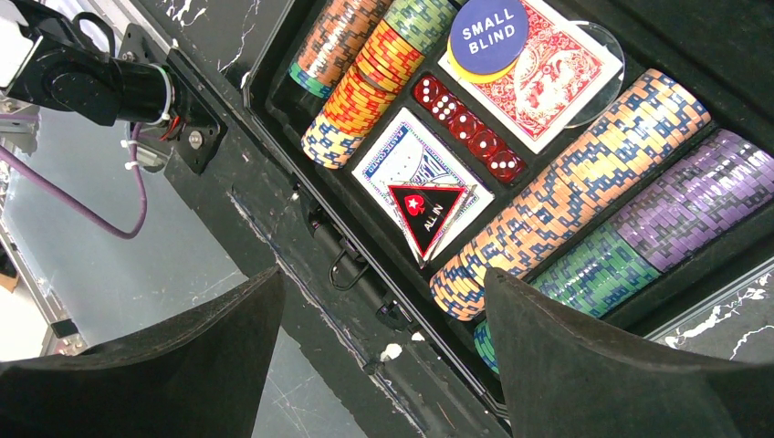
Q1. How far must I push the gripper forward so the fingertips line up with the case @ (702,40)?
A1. 3.6 in.

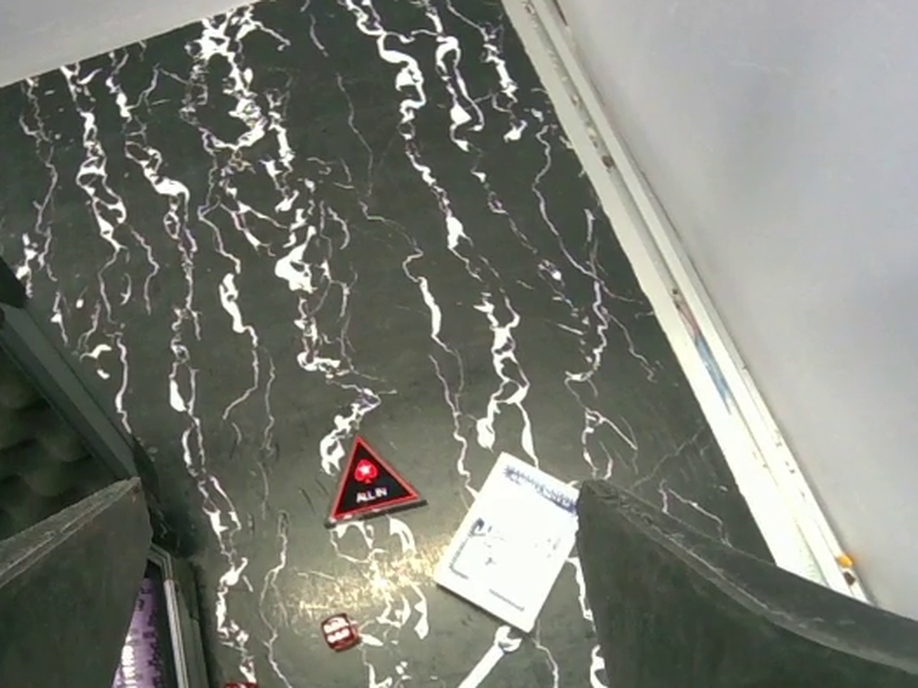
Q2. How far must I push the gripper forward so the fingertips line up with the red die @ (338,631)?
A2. 4.4 in.

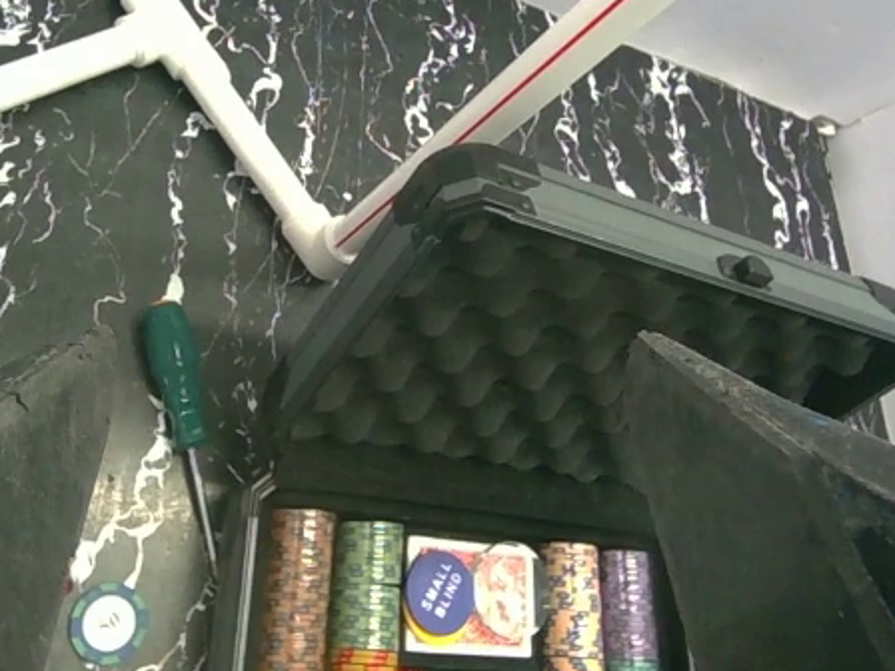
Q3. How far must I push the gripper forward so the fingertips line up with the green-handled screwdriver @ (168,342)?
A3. 7.7 in.

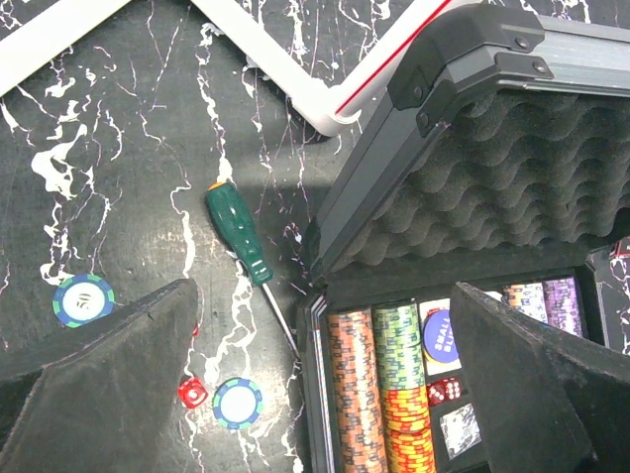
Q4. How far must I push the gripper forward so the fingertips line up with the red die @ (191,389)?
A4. 1.5 in.

